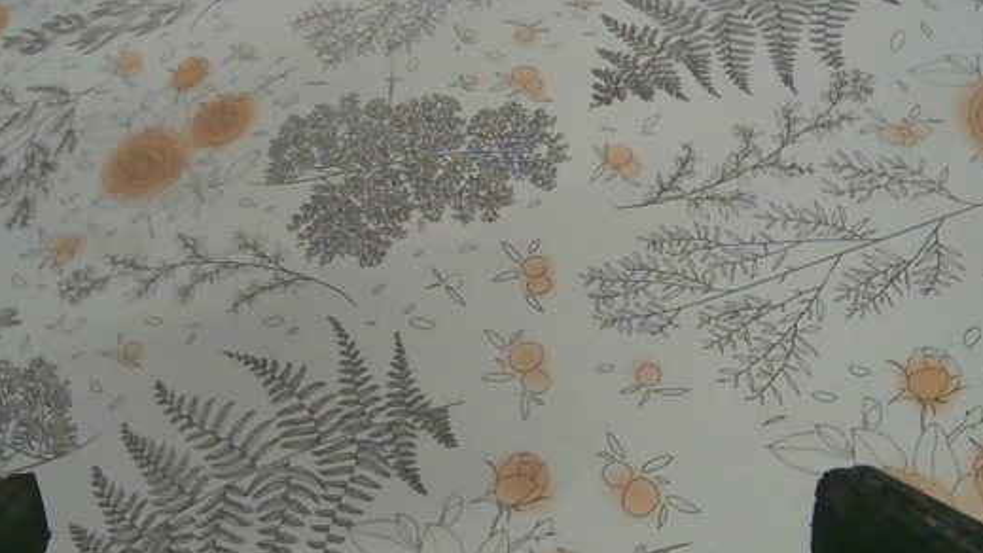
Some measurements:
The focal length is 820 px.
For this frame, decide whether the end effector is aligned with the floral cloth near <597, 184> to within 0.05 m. No.
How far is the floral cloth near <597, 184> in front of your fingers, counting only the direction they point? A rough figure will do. 0.24 m.
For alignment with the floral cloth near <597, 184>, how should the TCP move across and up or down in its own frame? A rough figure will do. Right: 0.07 m, down: 0.05 m.
